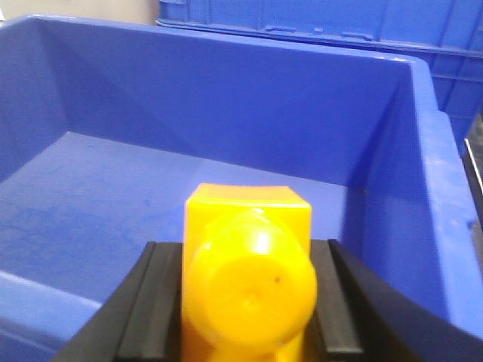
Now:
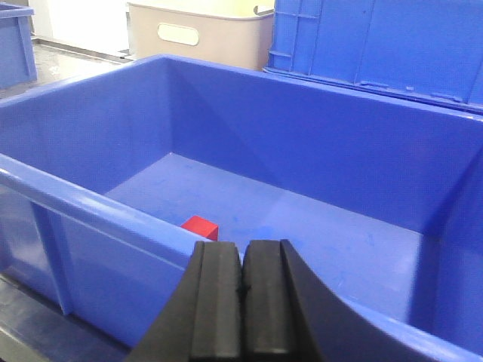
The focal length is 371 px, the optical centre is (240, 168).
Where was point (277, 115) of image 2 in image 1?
[178, 76]
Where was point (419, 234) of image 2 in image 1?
[344, 188]
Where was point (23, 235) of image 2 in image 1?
out of view
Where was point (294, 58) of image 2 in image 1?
[189, 5]
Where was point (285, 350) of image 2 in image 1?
on the gripper
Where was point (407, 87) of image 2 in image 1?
[315, 29]
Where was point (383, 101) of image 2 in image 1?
[290, 48]
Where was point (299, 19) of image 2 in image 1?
out of view
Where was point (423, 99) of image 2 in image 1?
[334, 41]
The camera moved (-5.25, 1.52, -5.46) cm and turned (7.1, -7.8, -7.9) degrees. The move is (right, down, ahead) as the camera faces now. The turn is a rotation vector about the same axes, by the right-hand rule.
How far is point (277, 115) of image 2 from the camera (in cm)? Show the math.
Match in image 1: (178, 76)
Lens distortion: small
Without the rotation = (178, 76) rotated by (-7.1, 7.8, 7.9) degrees = (239, 120)
Disparity in x = 239 - 277 = -38 px
Pixels from centre = 239 - 240 = -1 px
Depth = (focal length * move right - pixels from centre * move ahead) / disparity = (371 * (-5.25) - (-1) * (-5.46)) / (-38) = (-1947.75 - 5.46) / (-38) = -1953.21 / (-38) = 51.4 cm
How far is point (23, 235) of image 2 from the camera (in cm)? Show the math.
Match in image 1: out of view, so can't triangulate
Depth ~ 32.5 cm
